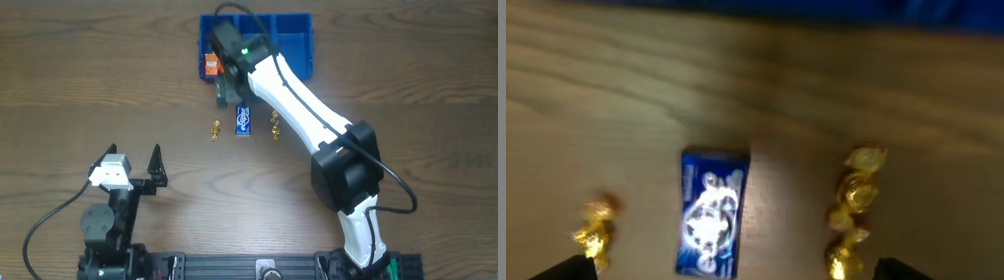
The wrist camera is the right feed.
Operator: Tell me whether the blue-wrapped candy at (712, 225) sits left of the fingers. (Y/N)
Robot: Y
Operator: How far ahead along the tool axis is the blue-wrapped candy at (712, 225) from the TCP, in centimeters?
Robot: 6.3
